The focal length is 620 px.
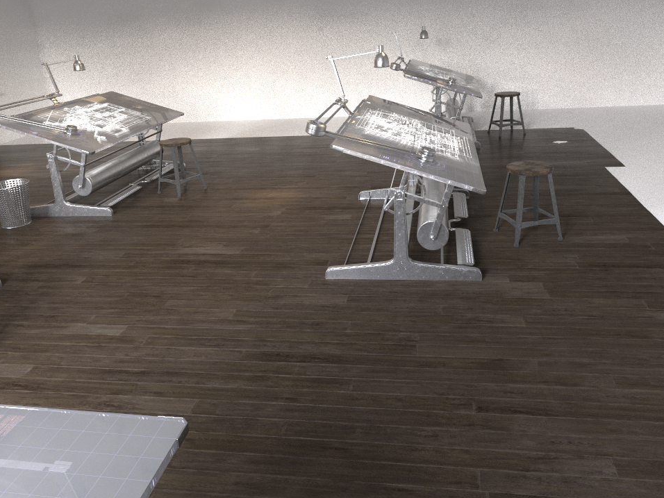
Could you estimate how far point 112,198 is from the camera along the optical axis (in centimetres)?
581

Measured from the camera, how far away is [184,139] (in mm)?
6084

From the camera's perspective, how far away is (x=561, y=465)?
7.57 feet

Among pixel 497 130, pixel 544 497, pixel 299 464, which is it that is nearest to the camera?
pixel 544 497

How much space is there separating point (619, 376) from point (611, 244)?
166cm

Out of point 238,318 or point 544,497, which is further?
point 238,318

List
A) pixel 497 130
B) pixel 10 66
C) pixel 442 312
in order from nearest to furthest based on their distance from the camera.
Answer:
pixel 442 312, pixel 497 130, pixel 10 66

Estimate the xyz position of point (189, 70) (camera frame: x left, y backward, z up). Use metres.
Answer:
(2.36, -10.08, 2.97)

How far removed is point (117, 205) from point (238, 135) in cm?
338

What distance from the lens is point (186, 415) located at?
272cm

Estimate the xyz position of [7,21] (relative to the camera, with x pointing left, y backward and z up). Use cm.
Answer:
(518, -962, 364)

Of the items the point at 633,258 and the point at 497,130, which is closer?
the point at 633,258

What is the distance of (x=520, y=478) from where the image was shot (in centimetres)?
226

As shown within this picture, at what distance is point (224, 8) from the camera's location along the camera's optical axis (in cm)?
961

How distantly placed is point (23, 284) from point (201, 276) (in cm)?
123

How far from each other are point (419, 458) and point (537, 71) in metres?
8.15

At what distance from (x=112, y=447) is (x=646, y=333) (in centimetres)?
271

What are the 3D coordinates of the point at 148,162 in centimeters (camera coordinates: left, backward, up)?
(217, -721, 102)

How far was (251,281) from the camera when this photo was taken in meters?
4.02

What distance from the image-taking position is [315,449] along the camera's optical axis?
2.47 metres

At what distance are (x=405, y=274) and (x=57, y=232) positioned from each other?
3.13 m

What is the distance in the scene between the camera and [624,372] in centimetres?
282

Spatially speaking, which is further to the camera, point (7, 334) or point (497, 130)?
point (497, 130)
